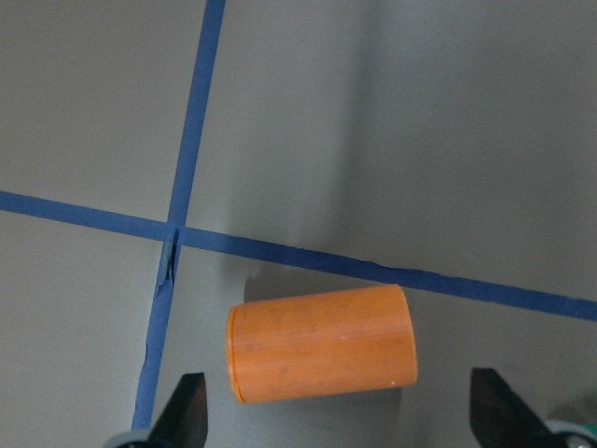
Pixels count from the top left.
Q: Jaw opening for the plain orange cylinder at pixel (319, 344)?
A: 43 millimetres
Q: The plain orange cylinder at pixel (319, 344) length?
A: 79 millimetres
